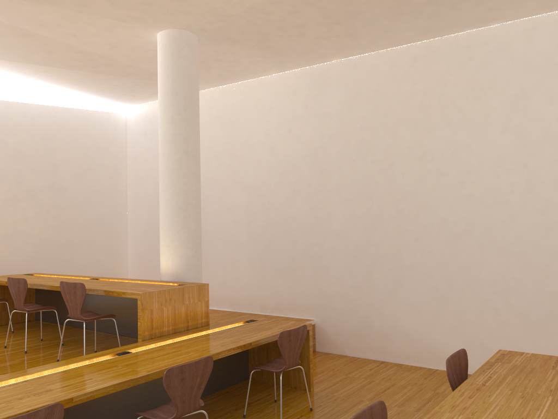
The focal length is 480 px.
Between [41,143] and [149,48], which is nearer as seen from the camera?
[149,48]

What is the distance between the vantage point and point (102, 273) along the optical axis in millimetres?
7668

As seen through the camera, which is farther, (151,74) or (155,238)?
(155,238)

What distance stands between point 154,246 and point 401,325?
417cm

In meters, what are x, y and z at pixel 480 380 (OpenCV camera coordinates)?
(1.11, 0.94, 2.65)

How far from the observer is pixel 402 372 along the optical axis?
4.86m

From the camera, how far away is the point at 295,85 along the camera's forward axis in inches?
241

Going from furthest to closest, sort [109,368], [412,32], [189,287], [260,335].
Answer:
[412,32] > [189,287] > [260,335] > [109,368]

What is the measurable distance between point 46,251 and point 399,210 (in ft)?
16.4

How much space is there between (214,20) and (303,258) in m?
2.90

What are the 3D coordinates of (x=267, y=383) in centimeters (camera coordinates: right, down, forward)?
(-11, 166, 461)

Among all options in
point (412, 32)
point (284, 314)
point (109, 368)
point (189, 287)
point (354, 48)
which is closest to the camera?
point (109, 368)

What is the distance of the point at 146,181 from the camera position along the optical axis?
782 centimetres

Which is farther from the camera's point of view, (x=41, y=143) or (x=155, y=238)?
(x=155, y=238)

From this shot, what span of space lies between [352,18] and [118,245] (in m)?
5.27

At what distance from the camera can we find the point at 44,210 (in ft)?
22.9

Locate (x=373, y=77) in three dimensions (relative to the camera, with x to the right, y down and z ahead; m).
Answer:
(1.07, -1.49, 5.46)

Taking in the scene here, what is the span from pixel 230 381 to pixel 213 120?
3781 mm

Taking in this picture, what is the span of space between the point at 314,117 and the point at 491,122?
2.05 metres

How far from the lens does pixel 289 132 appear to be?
6.14m

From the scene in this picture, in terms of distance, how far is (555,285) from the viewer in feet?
14.3

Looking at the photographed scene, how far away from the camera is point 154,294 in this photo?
13.0ft

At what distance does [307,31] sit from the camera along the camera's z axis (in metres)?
4.98
